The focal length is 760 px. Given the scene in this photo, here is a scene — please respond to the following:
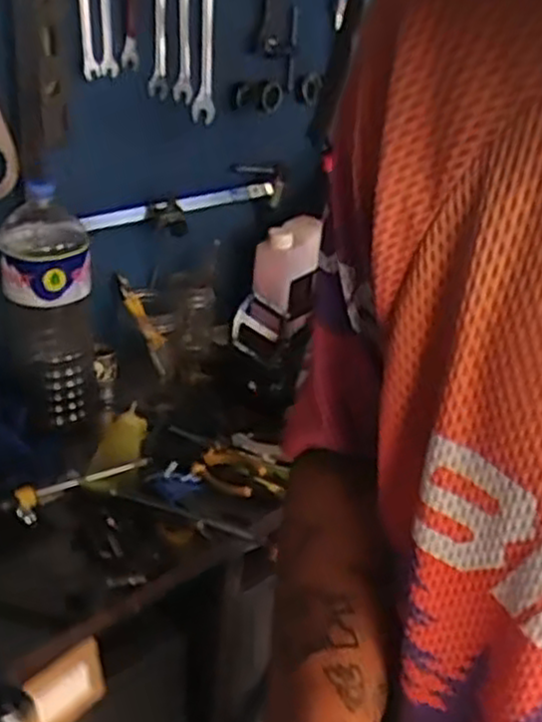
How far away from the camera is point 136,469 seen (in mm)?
880

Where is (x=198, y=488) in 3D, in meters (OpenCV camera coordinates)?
(-0.083, 0.146, 0.850)

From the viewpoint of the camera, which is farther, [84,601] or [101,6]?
[101,6]

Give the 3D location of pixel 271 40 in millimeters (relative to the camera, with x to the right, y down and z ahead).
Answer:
(-4, -458, 1142)

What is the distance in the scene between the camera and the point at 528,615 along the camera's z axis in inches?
10.43

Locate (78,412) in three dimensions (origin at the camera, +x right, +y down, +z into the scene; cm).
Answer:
(-25.1, 6.8, 96.0)

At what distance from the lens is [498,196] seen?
0.249 m

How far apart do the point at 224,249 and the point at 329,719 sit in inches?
36.56

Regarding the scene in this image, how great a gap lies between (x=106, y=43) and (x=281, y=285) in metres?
0.420

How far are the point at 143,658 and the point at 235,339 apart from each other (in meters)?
0.508

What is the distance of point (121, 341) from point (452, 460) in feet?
2.898

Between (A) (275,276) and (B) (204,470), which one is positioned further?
(A) (275,276)

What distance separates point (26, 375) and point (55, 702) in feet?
1.424

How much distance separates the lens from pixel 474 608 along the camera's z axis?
0.956ft

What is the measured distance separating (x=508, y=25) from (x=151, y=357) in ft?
3.016

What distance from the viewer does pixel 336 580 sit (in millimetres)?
370

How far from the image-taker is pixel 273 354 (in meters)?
1.149

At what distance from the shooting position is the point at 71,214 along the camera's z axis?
96.9 cm

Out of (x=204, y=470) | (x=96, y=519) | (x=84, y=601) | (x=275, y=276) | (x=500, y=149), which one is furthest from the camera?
(x=275, y=276)

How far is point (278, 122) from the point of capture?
119.1cm

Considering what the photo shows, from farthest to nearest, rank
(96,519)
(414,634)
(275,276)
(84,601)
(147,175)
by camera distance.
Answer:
(275,276), (147,175), (96,519), (84,601), (414,634)

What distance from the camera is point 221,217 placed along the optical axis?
114.7 cm

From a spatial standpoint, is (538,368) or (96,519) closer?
(538,368)
